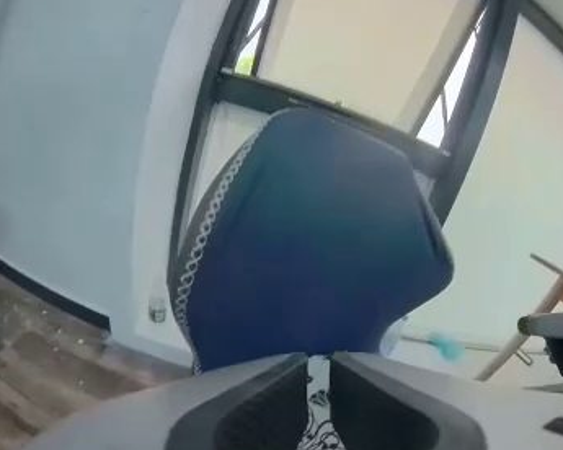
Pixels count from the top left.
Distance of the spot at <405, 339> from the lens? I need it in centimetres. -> Estimated at 102 centimetres.
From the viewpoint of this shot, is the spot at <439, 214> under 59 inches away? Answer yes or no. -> yes
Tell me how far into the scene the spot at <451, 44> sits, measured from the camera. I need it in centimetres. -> That's 75 centimetres.
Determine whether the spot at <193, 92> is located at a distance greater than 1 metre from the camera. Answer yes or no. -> no
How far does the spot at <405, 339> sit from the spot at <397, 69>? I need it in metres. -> Straight line: 1.22 metres.
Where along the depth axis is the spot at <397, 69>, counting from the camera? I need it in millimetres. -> 848 millimetres or so.
